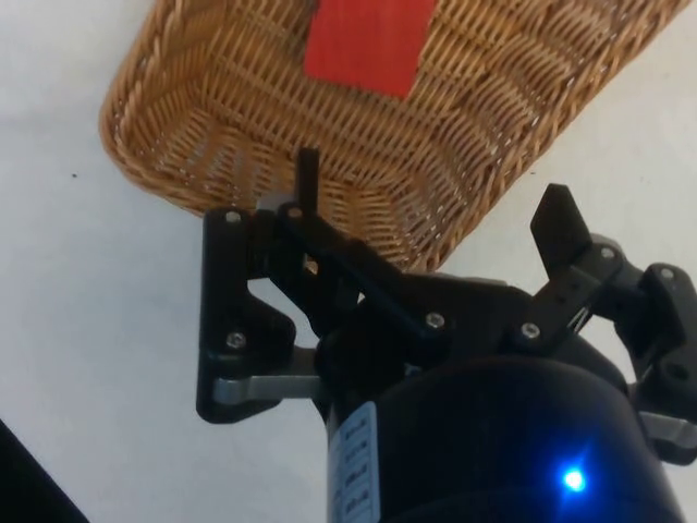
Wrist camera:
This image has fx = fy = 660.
- Along the viewing direction, how far away is the basket near (195,130) (mm)? Return JSON.
- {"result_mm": 357}
- What's the z-distance of the spot at pixel (542,128) from the camera (mm)? Return JSON.
- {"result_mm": 318}
- Depth of the cube near (368,43) from the viewer (mm)? Return JSON.
- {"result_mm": 285}
- Am I right that the spot at pixel (248,447) is closer to the camera than the spot at pixel (357,146), or not? Return JSON.
- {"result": false}
- Please tell me the depth of the spot at pixel (415,121) as seen from the camera. Use mm. Return JSON.
- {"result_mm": 365}
- Which would the camera see as farther away: the spot at pixel (121,296) or the spot at pixel (597,121)? Return JSON.
- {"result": "spot at pixel (121,296)"}
- Work out how far the spot at pixel (141,241) is from the spot at pixel (597,121). Use mm. Return JSON.
- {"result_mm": 292}
